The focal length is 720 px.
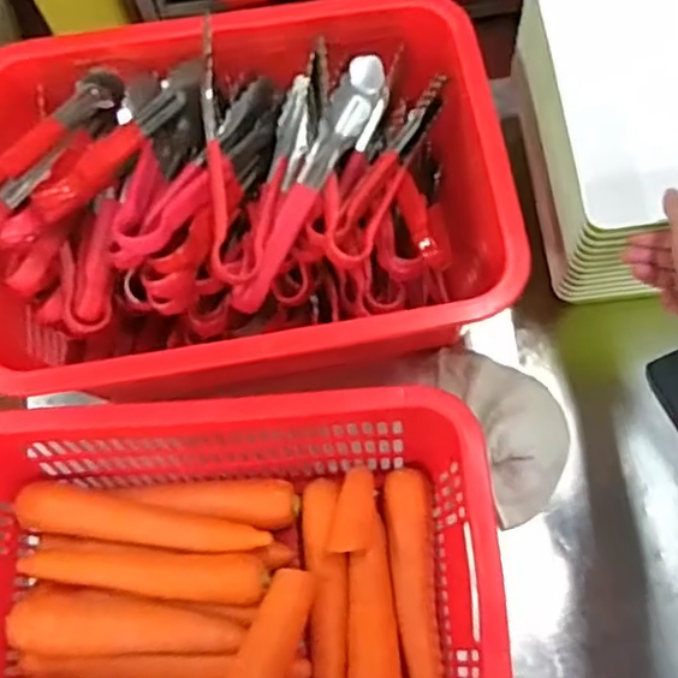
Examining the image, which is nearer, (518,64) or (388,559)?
(388,559)

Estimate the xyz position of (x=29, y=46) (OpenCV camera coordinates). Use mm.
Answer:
(-284, -269, 724)

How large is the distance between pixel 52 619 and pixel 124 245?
31.6 cm

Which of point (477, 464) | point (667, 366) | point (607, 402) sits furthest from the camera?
point (607, 402)

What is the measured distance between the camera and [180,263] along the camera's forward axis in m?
0.618

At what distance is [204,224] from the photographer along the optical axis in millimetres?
637

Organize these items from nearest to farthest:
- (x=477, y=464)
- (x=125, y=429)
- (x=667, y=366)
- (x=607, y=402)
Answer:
(x=667, y=366) → (x=477, y=464) → (x=125, y=429) → (x=607, y=402)

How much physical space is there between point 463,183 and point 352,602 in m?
0.411

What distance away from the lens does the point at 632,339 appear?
71.7cm

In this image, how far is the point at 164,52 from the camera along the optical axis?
2.428 ft

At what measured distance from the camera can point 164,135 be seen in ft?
2.289

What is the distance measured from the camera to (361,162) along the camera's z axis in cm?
68.4

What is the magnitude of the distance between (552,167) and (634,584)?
0.407 metres

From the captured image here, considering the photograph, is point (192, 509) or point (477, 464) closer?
point (477, 464)

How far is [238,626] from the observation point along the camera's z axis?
2.057 ft

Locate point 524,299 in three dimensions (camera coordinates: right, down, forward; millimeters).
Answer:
(206, -42, 788)

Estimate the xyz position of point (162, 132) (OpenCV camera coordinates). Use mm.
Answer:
(-159, -186, 697)

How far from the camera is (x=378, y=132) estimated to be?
69.2cm

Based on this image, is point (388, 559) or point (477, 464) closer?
point (477, 464)

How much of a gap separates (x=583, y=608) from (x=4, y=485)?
54.8cm

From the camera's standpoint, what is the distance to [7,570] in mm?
666

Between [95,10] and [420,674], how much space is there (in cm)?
153.8

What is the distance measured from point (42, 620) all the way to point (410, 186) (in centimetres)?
48.6
